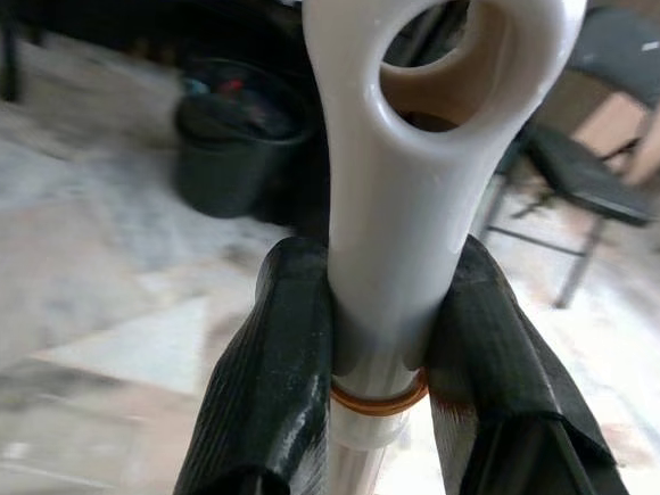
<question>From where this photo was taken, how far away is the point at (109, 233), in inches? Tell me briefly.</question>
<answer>Seen from the camera, the point at (109, 233) lies at a depth of 35.2 in.</answer>
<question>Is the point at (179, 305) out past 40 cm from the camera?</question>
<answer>yes</answer>
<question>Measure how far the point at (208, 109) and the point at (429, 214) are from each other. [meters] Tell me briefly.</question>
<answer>The 3D distance between the point at (208, 109) and the point at (429, 214) comes to 0.867 m.</answer>
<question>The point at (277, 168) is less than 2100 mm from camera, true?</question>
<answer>yes</answer>
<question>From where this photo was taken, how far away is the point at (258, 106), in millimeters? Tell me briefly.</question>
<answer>Along the camera's viewing axis, the point at (258, 106) is 908 mm out.</answer>
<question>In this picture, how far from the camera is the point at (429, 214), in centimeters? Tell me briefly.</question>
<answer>From the viewpoint of this photo, the point at (429, 214) is 6.3 cm away.</answer>
